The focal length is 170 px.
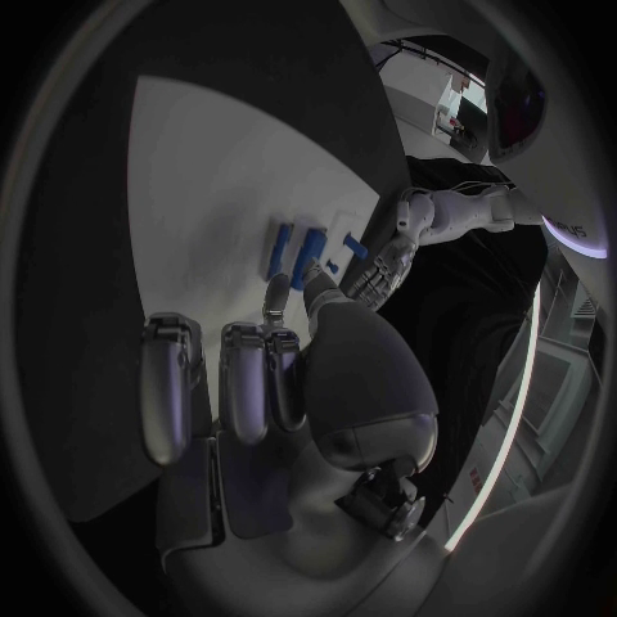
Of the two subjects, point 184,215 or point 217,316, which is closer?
point 184,215

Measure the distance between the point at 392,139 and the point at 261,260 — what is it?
30.0 centimetres

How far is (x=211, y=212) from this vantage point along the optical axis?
0.341 feet

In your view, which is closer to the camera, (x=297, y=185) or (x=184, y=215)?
(x=184, y=215)

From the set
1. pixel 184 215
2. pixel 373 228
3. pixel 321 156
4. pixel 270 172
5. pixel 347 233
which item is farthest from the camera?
pixel 373 228

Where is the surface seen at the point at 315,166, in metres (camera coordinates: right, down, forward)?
(0.012, -0.115, 0.154)

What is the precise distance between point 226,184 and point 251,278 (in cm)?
8.6

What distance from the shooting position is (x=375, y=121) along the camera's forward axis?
17.7 centimetres

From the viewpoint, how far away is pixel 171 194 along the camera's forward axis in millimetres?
76

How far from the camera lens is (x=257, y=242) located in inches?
6.11

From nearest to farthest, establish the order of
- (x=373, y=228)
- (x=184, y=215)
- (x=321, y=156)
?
(x=184, y=215), (x=321, y=156), (x=373, y=228)

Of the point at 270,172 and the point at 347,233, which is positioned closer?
the point at 270,172

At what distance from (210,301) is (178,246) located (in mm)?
57

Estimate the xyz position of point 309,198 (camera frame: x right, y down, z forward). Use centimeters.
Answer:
(0.6, -9.5, 17.4)

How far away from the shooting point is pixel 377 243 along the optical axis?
0.53 m

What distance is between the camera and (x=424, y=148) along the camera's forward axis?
3.268 ft

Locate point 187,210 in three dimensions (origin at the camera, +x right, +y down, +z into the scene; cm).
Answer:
(-7.5, -5.0, 8.9)

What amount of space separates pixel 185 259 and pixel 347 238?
0.25 m

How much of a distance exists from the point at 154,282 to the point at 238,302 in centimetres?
9.3

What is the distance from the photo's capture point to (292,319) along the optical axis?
1.034ft

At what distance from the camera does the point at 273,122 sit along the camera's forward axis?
0.321 ft

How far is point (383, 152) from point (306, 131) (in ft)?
0.66

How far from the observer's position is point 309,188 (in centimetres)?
16.5
